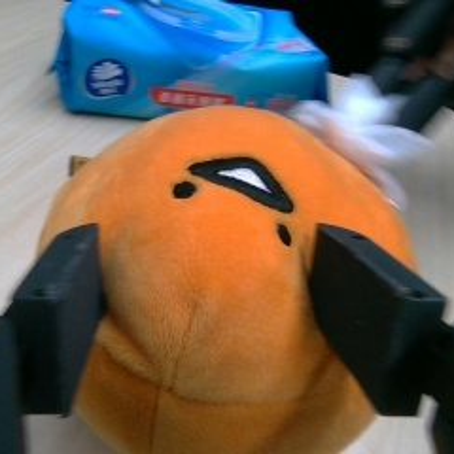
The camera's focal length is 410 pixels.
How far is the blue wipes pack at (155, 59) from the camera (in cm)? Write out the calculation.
True size ≈ 19.4 cm
Edges: (55, 59), (326, 59)
Size in pixels = 326 − 55 = 271 px
Distance = focal length × true size / size in pixels = 410 × 19.4 / 271 = 29.4 cm
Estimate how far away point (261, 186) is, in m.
0.10
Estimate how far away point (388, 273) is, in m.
0.07
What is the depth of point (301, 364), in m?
0.09
